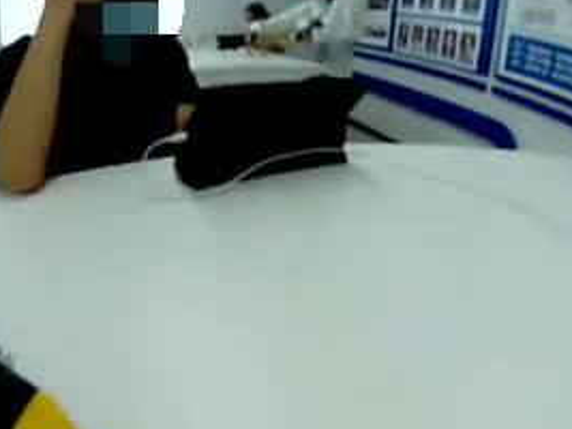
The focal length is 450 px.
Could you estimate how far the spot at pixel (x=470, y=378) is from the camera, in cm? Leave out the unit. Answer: 24.9
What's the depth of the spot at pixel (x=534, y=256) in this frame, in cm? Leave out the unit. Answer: 41.3
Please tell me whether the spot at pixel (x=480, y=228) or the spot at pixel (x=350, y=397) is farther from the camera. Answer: spot at pixel (x=480, y=228)
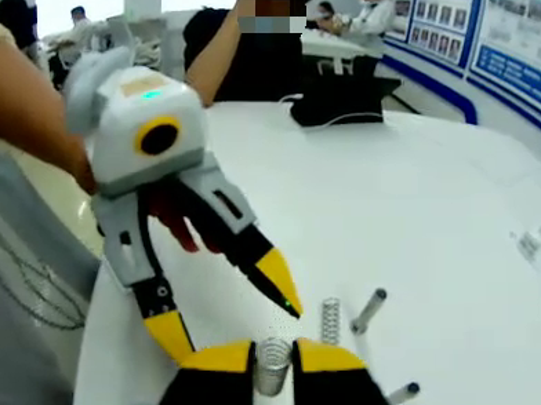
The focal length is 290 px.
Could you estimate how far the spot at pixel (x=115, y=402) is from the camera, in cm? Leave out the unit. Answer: 16.3
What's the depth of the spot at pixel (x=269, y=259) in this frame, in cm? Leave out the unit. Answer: 18.4
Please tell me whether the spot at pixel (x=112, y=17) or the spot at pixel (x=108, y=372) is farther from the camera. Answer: spot at pixel (x=112, y=17)
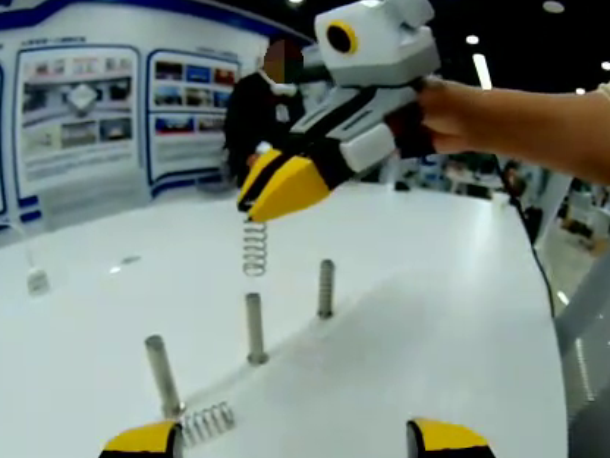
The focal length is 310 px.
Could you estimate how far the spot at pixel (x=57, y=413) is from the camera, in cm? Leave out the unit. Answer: 14.1
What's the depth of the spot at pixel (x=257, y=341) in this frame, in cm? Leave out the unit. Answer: 22.3
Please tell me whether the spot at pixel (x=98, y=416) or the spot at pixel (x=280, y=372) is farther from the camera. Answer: spot at pixel (x=280, y=372)
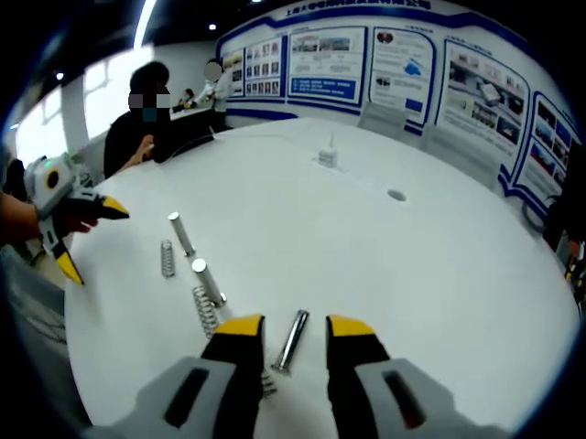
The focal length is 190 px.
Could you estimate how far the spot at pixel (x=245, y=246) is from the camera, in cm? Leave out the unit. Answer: 22.3
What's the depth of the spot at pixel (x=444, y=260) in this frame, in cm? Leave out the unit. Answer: 21.3
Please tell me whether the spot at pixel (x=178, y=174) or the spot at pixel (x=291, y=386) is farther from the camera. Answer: spot at pixel (x=178, y=174)
